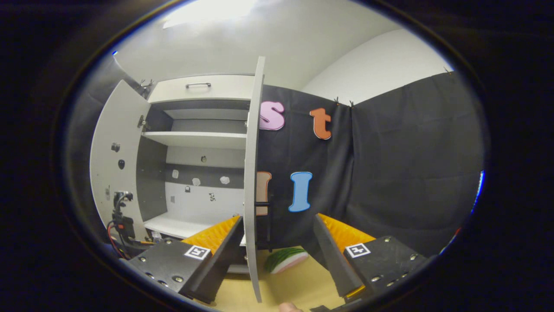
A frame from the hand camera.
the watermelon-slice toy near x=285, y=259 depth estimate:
63.0 cm.
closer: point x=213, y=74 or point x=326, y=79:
Point x=213, y=74.
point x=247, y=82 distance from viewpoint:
47.4 cm.
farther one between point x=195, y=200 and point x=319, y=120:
Point x=319, y=120.
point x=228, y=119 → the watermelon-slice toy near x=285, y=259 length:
97.0 cm.
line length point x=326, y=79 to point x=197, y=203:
236.0 cm.
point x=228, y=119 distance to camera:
67.5 cm.
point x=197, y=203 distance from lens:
62.0 cm.
